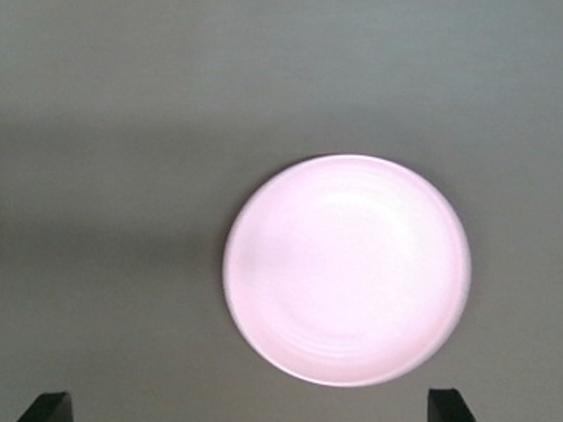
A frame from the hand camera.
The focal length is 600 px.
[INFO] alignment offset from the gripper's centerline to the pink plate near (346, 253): Right 0.061 m and down 0.040 m.
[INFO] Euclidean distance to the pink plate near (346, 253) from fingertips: 0.349 m.
